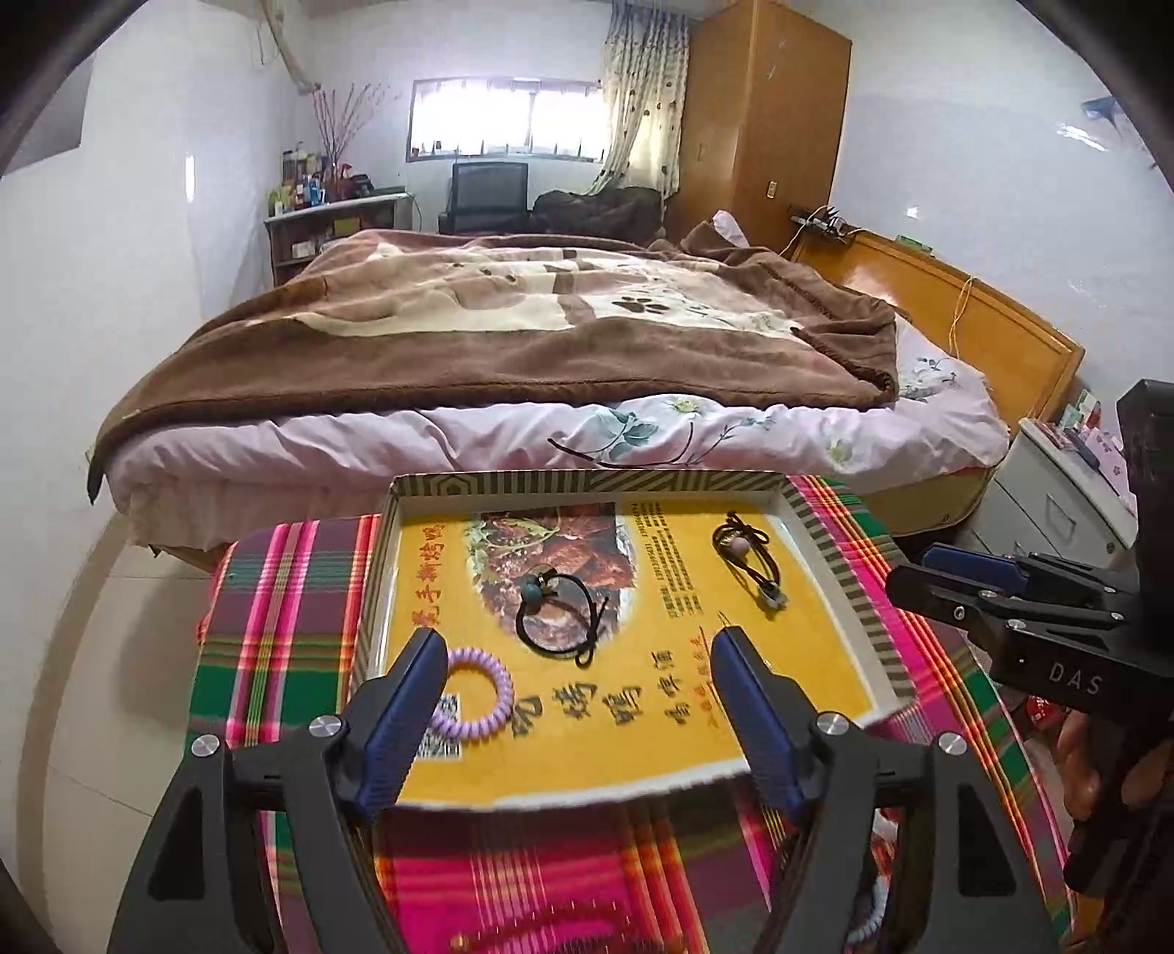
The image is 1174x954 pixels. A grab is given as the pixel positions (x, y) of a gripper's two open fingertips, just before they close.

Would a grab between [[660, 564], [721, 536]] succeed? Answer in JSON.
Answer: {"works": false, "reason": "slips"}

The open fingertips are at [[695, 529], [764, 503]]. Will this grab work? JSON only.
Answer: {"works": false, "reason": "slips"}

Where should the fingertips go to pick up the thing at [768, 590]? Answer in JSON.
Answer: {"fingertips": [[707, 566], [781, 536]]}

